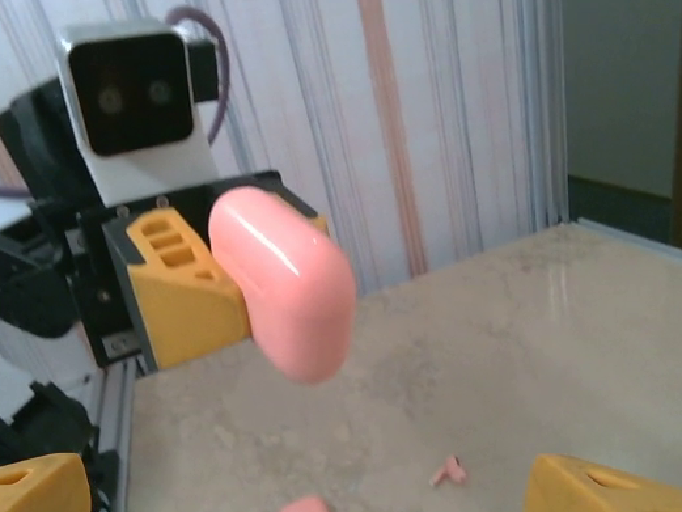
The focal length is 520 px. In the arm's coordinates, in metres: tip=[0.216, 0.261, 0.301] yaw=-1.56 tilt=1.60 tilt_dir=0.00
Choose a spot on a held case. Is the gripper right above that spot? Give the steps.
Held case: pixel (284, 296)
Going straight down, the gripper lands: below the picture
Gap right in the picture ≈ -0.002 m
Gap up in the picture ≈ 0.044 m
Picture right, in the arm's axes = (cos(yaw), sin(yaw)) = (cos(-1.56), sin(-1.56)) = (0.011, -1.000)
Picture up, in the arm's axes = (-sin(yaw), cos(yaw)) = (1.000, 0.011)
Move = gap right × picture right + gap up × picture up = -0.002 × (0.011, -1.000) + 0.044 × (1.000, 0.011) = (0.044, 0.002) m
Target = tip + move = (0.216, 0.261) + (0.044, 0.002) = (0.260, 0.263) m
Length of the move = √(0.044² + 0.002²) = 0.044 m
Lined up (within 0.02 m)? 0.044 ≥ 0.02, so no
